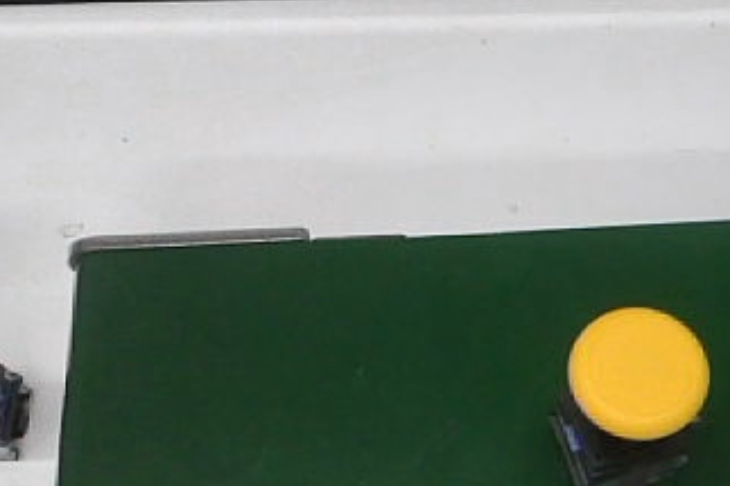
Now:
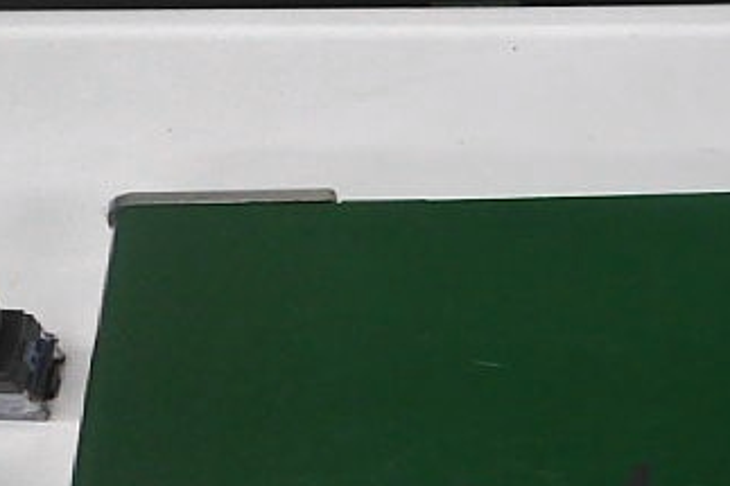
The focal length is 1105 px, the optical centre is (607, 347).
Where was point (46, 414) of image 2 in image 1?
[15, 454]
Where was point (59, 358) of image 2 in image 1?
[26, 393]
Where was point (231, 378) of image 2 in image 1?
[209, 435]
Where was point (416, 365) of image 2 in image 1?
[399, 415]
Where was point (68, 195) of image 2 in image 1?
[20, 214]
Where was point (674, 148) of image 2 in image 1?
[651, 149]
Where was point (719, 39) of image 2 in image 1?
[696, 28]
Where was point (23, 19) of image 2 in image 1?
out of view
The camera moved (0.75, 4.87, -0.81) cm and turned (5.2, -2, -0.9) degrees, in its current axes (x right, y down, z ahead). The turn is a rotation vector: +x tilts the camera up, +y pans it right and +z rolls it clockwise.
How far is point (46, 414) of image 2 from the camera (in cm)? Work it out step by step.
Same point in image 1: (15, 454)
Lens distortion: small
With the camera's turn undone = (15, 454) rotated by (-5.2, 2, 0.9) degrees = (54, 545)
Disparity in y = 545 − 414 = 131 px
Pixels from centre = 545 − 347 = 198 px
Depth = (focal length × move down − pixels from centre × move ahead) ÷ disparity = (1105 × 4.87 − 198 × (-0.81)) ÷ 131 = (5381.35 − (-160.38)) ÷ 131 = 5541.73 ÷ 131 = 42.3 cm
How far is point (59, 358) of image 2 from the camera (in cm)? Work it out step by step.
Same point in image 1: (26, 393)
Lens distortion: small
With the camera's turn undone = (26, 393) rotated by (-5.2, 2, 0.9) degrees = (69, 484)
Disparity in y = 484 − 358 = 126 px
Pixels from centre = 484 − 347 = 137 px
Depth = (focal length × move down − pixels from centre × move ahead) ÷ disparity = (1105 × 4.87 − 137 × (-0.81)) ÷ 126 = (5381.35 − (-110.97)) ÷ 126 = 5492.32 ÷ 126 = 43.6 cm
